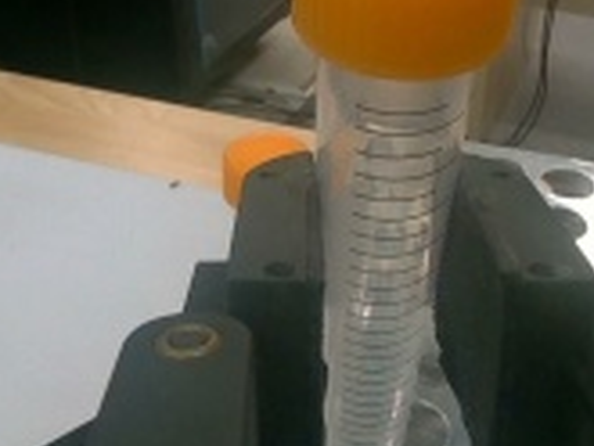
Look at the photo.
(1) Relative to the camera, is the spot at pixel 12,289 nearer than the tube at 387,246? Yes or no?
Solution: no
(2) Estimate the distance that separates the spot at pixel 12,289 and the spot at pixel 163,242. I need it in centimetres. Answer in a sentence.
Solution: The spot at pixel 12,289 and the spot at pixel 163,242 sit about 6.8 centimetres from each other.
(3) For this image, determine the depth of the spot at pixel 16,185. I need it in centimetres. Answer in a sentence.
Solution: Measured from the camera, the spot at pixel 16,185 is 40.5 centimetres away.
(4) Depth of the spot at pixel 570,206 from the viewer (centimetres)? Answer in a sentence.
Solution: The spot at pixel 570,206 is at a depth of 25.3 centimetres.
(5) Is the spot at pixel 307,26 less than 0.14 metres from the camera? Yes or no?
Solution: yes
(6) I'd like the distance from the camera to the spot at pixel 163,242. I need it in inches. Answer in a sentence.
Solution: The camera sees the spot at pixel 163,242 at a depth of 14.3 inches.
